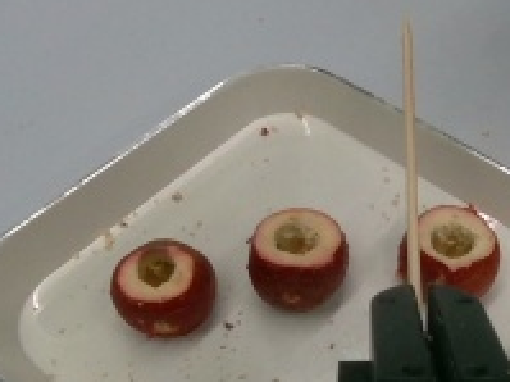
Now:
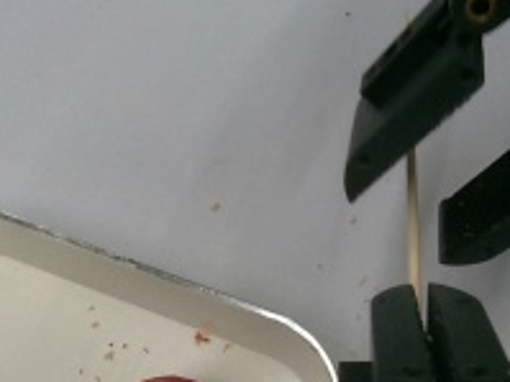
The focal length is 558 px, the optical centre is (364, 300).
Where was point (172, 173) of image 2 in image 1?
[455, 104]
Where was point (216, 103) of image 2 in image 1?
[494, 70]
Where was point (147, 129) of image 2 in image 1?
[438, 72]
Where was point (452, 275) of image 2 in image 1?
out of view
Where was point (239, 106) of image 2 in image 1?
out of view
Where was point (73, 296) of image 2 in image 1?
[371, 158]
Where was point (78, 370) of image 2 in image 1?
[369, 205]
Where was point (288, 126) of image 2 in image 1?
out of view
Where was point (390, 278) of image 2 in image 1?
out of view
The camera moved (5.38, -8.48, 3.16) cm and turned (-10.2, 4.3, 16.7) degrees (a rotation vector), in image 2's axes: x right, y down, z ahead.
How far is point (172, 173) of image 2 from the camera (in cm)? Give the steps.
In image 1: (455, 104)
Lens distortion: small
Corrected for the turn = (455, 104) rotated by (10.2, -4.3, -16.7) degrees = (339, -27)
Shift in y = -27 − 173 = -200 px
Pixels from centre = -27 − 300 = -327 px
Depth = (focal length × move down − pixels from centre × move ahead) / shift = (558 × (-8.48) − (-327) × 3.16) / (-200) = (-4731.84 − (-1033.32)) / (-200) = -3698.52 / (-200) = 18.5 cm
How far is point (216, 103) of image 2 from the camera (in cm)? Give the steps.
In image 1: (494, 70)
Lens distortion: small
Corrected for the turn = (494, 70) rotated by (10.2, -4.3, -16.7) degrees = (369, -78)
Shift in y = -78 − 103 = -181 px
Pixels from centre = -78 − 300 = -378 px
Depth = (focal length × move down − pixels from centre × move ahead) / shift = (558 × (-8.48) − (-378) × 3.16) / (-181) = (-4731.84 − (-1194.48)) / (-181) = -3537.36 / (-181) = 19.5 cm
